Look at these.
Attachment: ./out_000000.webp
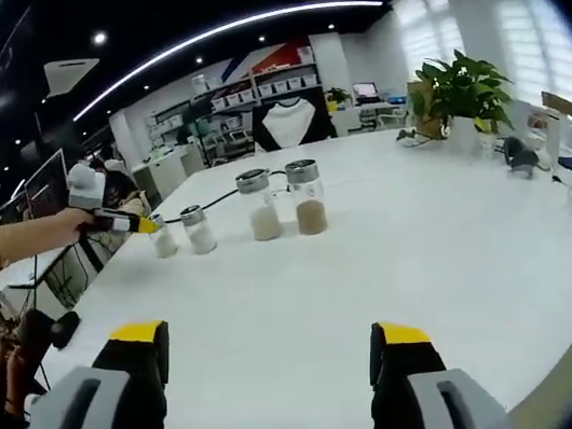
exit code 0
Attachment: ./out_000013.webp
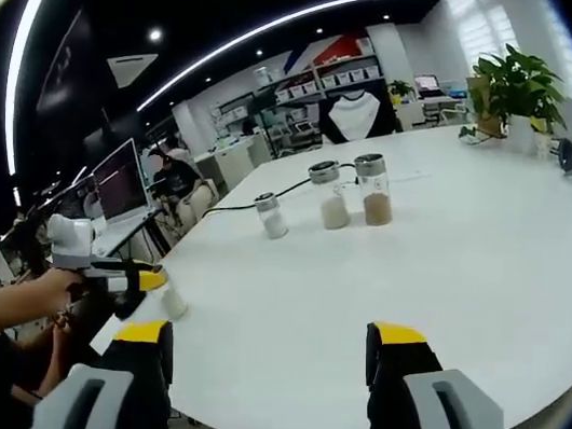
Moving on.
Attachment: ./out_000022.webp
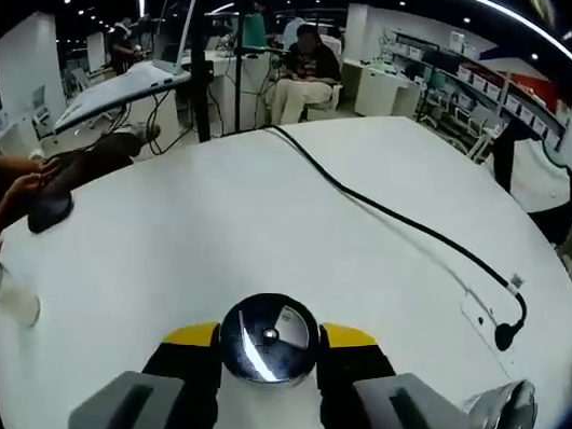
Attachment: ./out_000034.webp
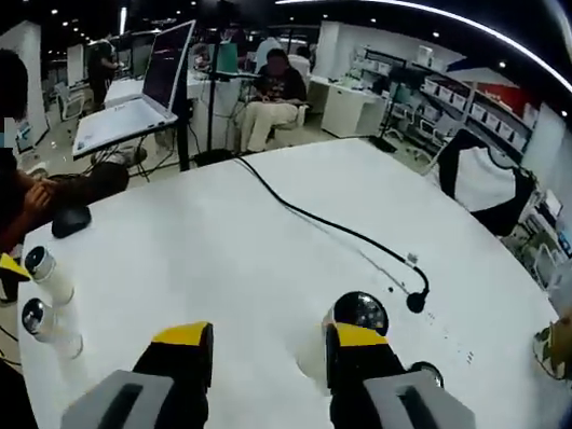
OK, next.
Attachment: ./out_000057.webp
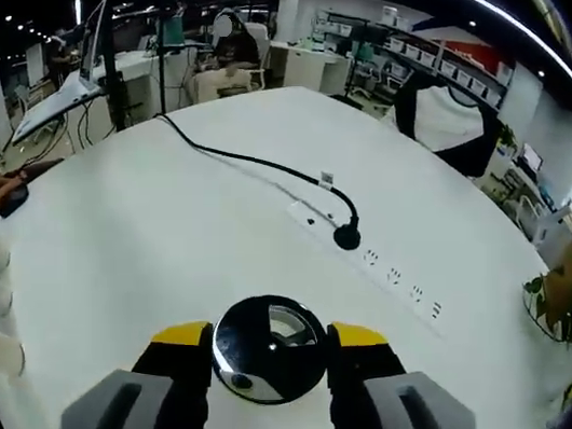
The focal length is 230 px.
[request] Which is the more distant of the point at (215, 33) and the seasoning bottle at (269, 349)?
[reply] the point at (215, 33)
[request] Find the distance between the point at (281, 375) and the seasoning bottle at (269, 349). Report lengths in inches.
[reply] around 0.6in
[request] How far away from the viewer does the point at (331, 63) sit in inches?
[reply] around 115.8in
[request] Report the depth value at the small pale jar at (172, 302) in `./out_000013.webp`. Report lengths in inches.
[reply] around 12.9in
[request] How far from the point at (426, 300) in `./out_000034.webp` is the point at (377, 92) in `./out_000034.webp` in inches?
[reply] around 210.6in
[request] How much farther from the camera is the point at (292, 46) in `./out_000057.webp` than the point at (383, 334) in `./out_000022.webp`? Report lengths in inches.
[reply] 100.2in
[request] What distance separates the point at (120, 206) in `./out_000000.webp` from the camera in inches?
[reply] around 69.5in
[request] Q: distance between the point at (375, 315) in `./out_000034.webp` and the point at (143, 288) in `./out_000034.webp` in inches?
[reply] around 11.5in
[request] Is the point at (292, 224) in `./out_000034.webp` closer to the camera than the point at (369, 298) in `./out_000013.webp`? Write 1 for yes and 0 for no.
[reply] 0
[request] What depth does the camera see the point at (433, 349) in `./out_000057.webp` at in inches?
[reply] around 8.0in
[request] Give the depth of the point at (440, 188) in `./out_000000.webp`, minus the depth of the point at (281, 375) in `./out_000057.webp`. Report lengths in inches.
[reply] 14.0in
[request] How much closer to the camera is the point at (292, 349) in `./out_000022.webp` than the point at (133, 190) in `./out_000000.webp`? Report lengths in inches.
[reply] 74.3in
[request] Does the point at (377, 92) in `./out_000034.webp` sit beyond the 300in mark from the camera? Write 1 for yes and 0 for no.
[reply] 0
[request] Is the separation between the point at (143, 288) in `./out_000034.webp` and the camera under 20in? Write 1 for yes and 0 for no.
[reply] 1
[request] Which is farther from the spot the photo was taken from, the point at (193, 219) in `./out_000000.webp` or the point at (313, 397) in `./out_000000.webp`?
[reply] the point at (193, 219) in `./out_000000.webp`
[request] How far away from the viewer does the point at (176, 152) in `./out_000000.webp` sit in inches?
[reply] around 128.6in
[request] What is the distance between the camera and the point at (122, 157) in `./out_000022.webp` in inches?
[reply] around 24.4in
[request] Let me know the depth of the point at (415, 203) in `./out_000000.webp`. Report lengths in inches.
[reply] around 16.1in
